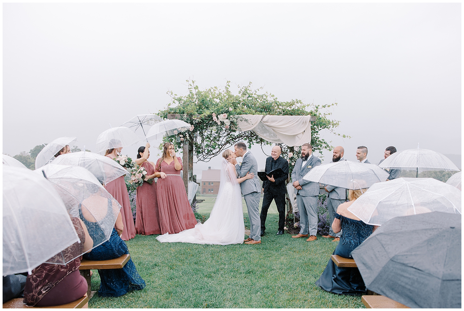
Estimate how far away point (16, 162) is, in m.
2.94
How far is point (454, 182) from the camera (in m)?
3.32
